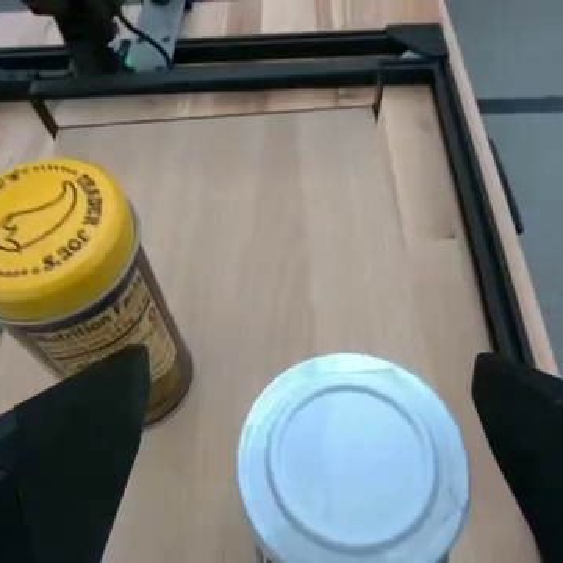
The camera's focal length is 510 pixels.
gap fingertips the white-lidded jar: 0.8 inches
